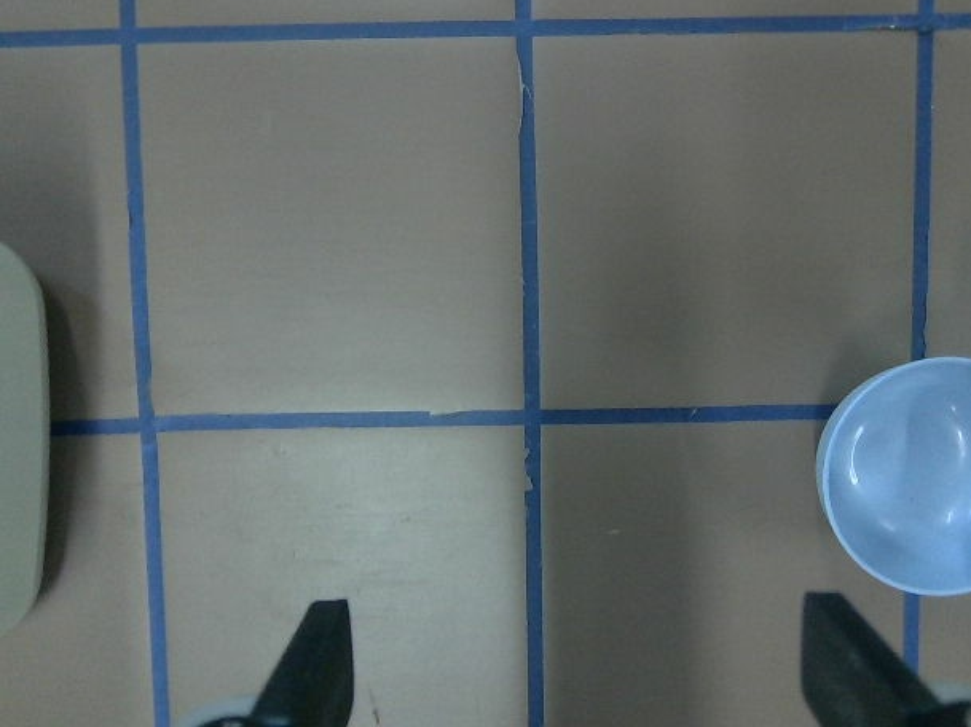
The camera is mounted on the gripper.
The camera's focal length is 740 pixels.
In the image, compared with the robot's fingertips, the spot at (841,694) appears lower.
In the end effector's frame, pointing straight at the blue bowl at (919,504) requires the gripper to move down.
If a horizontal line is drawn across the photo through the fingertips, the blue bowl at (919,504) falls above it.
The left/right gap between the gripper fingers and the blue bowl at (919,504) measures 24 cm to the right.
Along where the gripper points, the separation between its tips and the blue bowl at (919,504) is 29 cm.
